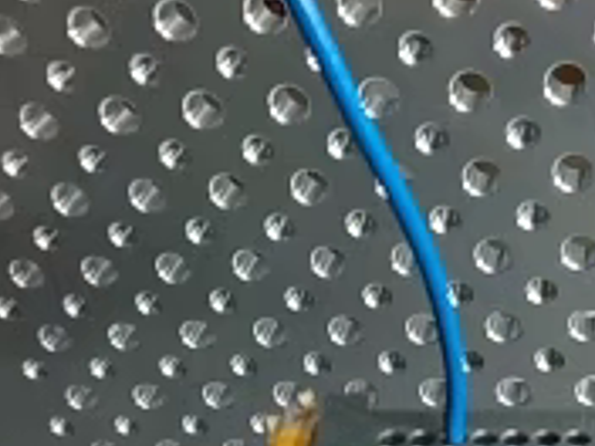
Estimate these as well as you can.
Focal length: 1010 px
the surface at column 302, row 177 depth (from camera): 0.24 metres
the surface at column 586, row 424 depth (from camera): 0.11 metres
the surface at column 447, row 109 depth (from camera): 0.22 metres
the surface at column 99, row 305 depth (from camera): 0.27 metres
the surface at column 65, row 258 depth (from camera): 0.27 metres
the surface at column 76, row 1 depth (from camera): 0.23 metres
